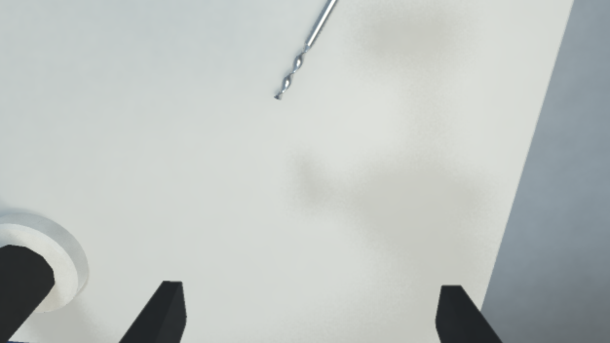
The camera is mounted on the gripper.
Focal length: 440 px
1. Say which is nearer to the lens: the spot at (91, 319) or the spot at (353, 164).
the spot at (353, 164)
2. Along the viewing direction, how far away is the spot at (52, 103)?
32.2 cm
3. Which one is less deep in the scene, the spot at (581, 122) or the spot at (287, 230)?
the spot at (287, 230)
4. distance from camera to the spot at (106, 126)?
32.7 cm
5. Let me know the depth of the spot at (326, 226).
35.2 cm
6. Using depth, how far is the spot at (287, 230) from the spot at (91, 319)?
21.1 cm
